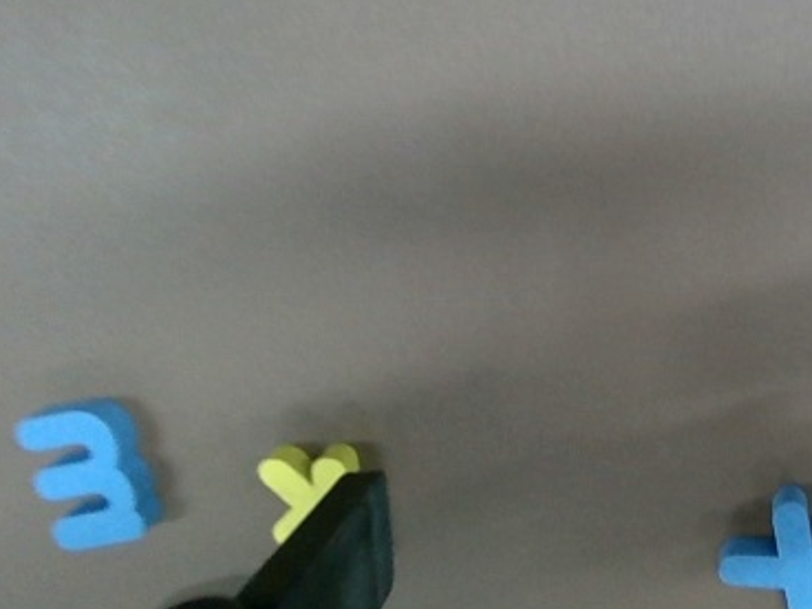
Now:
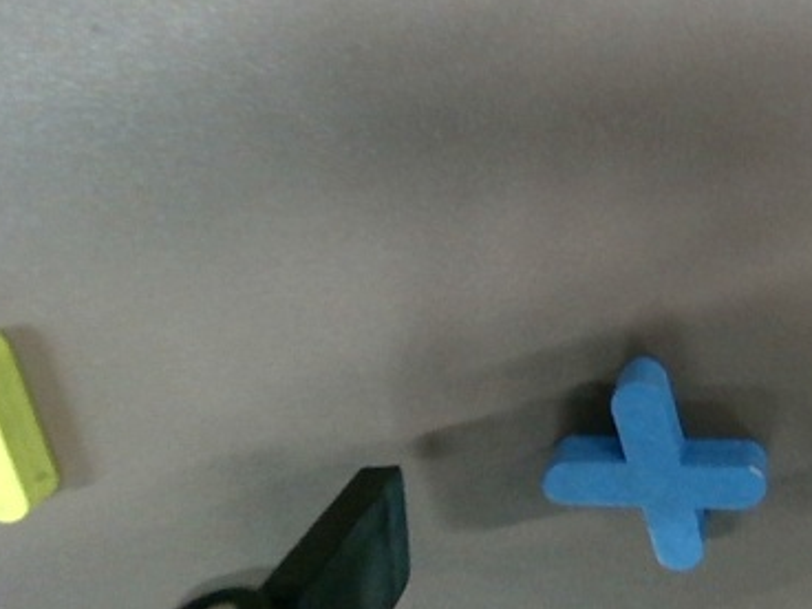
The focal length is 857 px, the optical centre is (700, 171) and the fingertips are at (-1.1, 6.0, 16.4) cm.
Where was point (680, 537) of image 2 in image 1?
out of view
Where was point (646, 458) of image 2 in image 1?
[792, 555]
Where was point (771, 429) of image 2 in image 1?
out of view
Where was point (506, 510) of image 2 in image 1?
[689, 589]
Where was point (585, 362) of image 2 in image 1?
[752, 487]
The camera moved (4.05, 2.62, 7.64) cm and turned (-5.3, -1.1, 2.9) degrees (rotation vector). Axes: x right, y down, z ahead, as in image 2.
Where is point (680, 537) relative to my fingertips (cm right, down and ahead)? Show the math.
Match in image 1: out of view, so can't triangulate
Depth ≈ 14.5 cm
Right of the camera = (x − centre x) × depth / focal length = (680 − 700) × 14.5 / 857 = -0.3 cm
Down from the camera = (y − centre y) × depth / focal length = (537 − 171) × 14.5 / 857 = 6.2 cm
Offset = (right, down, depth) − fingertips = (-0.3, 6.2, 14.5) − (-1.1, 6.0, 16.4) = (0.8, 0.2, -1.9) cm
If I closed now, would that point be between the fingertips? yes
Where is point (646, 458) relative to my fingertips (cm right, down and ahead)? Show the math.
Match in image 1: (792, 555)
Lens distortion: small
With the camera's turn undone = (792, 555) rotated by (5.3, 1.1, -2.9) degrees = (822, 459)
Parallax in x = 822 − 646 = 176 px
Pixels from centre = 822 − 700 = 122 px
Depth = (focal length × move right − pixels from centre × move ahead) / parallax = (857 × 4.05 − 122 × 7.64) / 176 = (3470.85 − 932.08) / 176 = 2538.77 / 176 = 14.4 cm
Right of the camera = (x − centre x) × depth / focal length = (646 − 700) × 14.4 / 857 = -0.9 cm
Down from the camera = (y − centre y) × depth / focal length = (458 − 171) × 14.4 / 857 = 4.8 cm
Offset = (right, down, depth) − fingertips = (-0.9, 4.8, 14.4) − (-1.1, 6.0, 16.4) = (0.2, -1.2, -2.0) cm
If I closed now, would that point be between the fingertips? maybe
